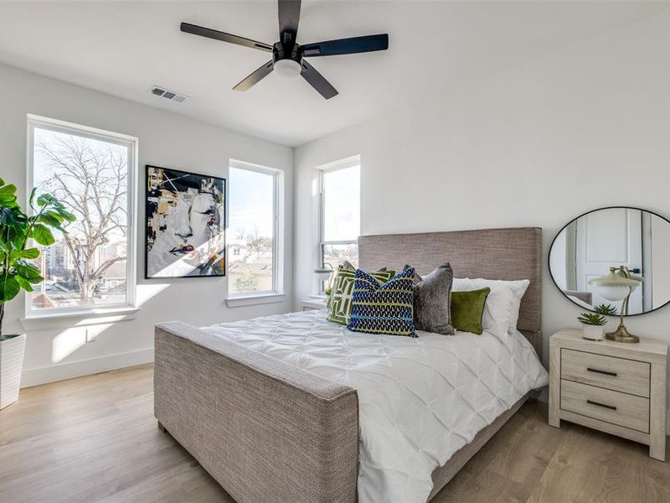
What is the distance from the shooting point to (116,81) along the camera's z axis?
114 inches

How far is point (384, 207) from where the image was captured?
368 cm

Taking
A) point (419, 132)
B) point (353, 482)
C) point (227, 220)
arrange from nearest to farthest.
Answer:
point (353, 482) → point (419, 132) → point (227, 220)

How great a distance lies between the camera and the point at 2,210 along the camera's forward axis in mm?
2295

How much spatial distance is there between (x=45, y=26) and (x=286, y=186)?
2.84m

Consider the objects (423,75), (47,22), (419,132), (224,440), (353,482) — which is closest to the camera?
(353,482)

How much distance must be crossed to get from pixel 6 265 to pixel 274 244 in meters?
2.77

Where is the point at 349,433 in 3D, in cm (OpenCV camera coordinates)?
(5, 61, 113)

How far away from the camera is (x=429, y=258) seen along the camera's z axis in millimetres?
3147

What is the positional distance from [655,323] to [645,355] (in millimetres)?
444

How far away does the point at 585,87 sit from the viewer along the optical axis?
98.1 inches

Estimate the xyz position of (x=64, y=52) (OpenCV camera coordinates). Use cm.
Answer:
(-204, -150, 246)

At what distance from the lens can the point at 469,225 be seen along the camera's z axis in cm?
305

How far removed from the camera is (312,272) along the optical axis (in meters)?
4.46

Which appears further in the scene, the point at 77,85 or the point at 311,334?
the point at 77,85

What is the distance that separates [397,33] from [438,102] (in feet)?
3.52

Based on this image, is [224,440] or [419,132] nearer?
[224,440]

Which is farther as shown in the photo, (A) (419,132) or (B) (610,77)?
(A) (419,132)

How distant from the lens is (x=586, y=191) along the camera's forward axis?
8.17ft

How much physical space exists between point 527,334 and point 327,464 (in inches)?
85.1

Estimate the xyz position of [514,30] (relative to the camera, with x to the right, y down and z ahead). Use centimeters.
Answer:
(121, -150, 234)

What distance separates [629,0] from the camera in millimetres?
2115

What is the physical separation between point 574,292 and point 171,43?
342 cm
